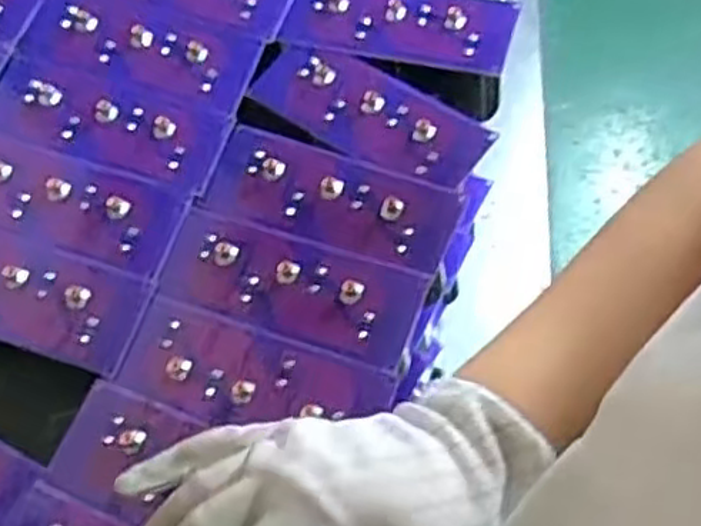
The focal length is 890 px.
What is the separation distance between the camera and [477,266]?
1.586 meters

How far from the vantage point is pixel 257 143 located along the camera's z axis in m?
0.498

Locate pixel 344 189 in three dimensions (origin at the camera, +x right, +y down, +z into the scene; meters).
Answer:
(-0.003, -0.039, 0.474)

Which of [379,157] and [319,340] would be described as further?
[379,157]

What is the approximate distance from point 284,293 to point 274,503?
16.0 cm

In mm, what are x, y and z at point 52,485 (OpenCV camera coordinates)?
(-139, 104, 416)

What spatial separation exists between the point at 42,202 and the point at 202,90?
110 millimetres

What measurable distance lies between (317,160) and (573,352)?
0.178 m

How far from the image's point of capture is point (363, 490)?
30.8 cm

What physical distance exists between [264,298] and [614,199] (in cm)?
129.6

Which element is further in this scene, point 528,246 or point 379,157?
point 528,246

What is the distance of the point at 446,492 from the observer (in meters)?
0.316

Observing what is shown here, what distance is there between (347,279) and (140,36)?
0.201m

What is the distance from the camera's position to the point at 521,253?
1600mm

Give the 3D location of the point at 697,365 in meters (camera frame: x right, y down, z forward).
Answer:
(0.093, 0.027, 0.241)

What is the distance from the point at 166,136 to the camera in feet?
1.649

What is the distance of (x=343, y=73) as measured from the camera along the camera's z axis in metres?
0.512

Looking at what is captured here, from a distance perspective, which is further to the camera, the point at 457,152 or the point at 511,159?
the point at 511,159

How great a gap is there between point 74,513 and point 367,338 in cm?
15.8

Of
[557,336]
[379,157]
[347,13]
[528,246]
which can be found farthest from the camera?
[528,246]

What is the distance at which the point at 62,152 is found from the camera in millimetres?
499

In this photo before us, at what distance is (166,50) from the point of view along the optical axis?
1.725 feet

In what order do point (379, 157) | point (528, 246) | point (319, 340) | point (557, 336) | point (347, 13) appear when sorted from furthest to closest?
1. point (528, 246)
2. point (347, 13)
3. point (379, 157)
4. point (319, 340)
5. point (557, 336)
